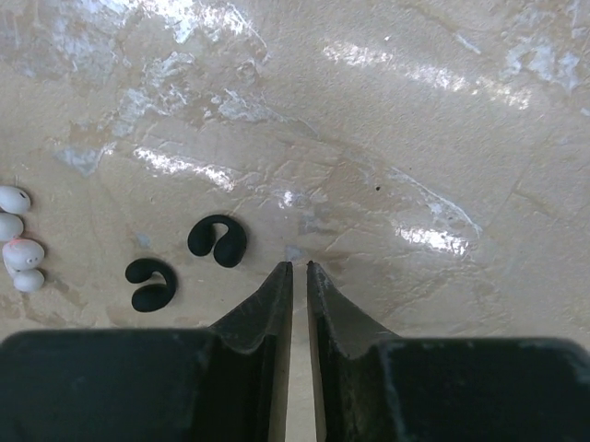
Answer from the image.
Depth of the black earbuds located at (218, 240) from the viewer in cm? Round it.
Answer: 17 cm
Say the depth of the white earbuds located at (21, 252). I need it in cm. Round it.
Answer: 17 cm
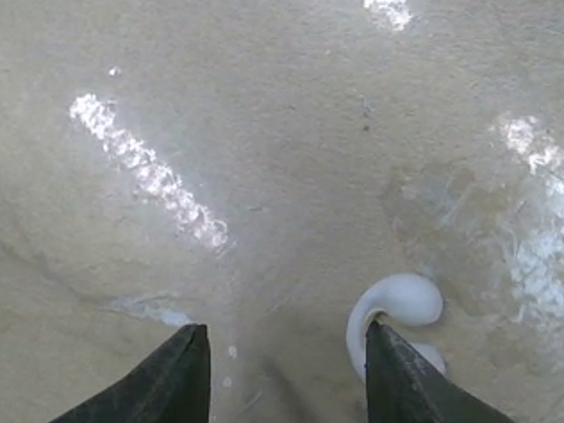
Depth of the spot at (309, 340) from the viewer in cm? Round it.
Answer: 17 cm
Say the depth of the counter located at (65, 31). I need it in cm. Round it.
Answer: 18 cm
